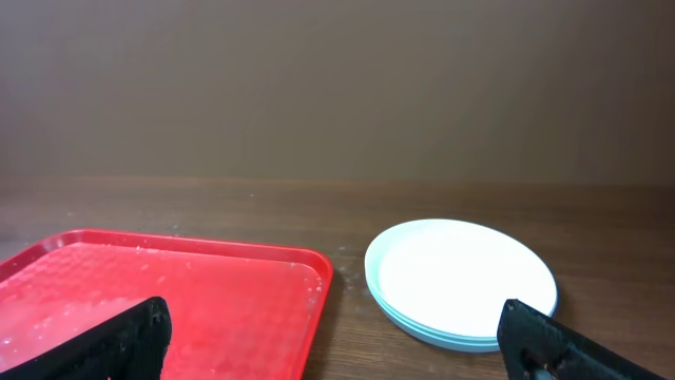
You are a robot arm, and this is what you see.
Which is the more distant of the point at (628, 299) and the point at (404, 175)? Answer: point at (404, 175)
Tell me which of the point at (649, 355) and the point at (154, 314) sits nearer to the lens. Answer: point at (154, 314)
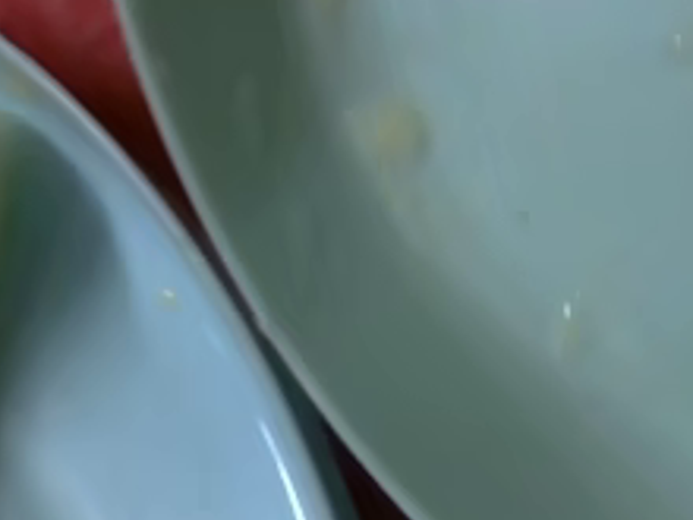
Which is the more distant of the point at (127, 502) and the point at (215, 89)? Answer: point at (127, 502)
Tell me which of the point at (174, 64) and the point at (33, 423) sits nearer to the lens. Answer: point at (174, 64)
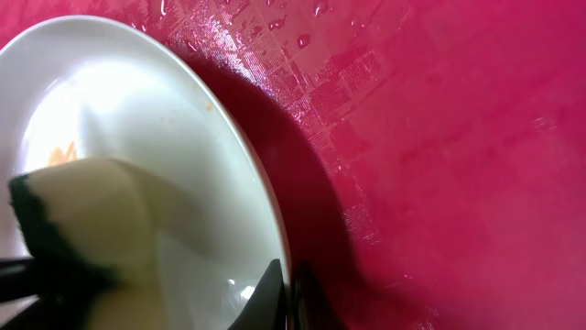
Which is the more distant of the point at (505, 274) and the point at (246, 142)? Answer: point at (246, 142)
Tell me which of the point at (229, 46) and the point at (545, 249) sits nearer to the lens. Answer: point at (545, 249)
